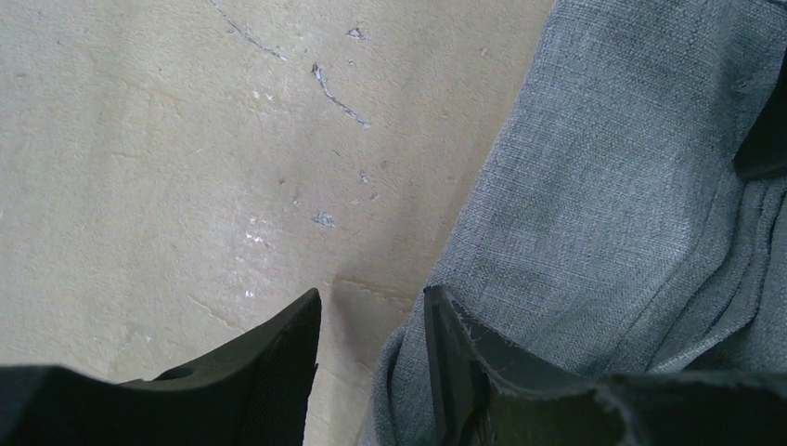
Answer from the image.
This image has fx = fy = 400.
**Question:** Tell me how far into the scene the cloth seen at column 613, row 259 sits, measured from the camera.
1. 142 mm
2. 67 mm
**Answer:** 1

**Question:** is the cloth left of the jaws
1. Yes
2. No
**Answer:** 2

